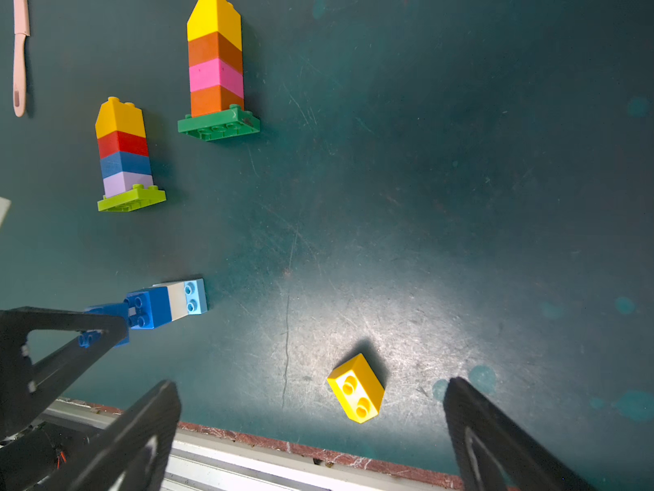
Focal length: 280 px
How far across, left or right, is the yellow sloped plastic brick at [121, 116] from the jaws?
Left: 18.9cm

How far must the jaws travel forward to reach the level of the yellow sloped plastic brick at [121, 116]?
Roughly 23.6cm

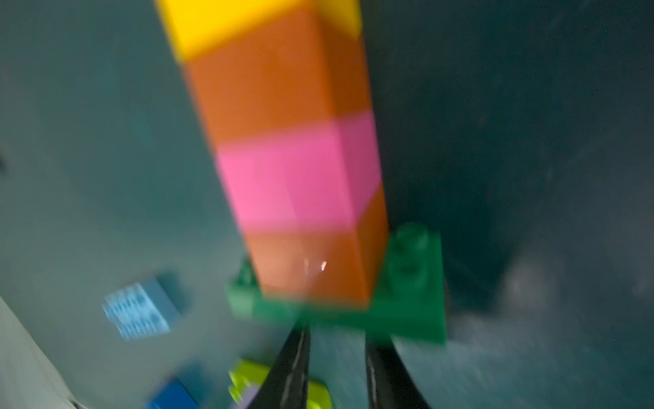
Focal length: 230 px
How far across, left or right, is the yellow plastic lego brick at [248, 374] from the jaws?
Left: 5.3cm

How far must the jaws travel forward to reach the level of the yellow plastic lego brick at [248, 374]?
Roughly 2.0cm

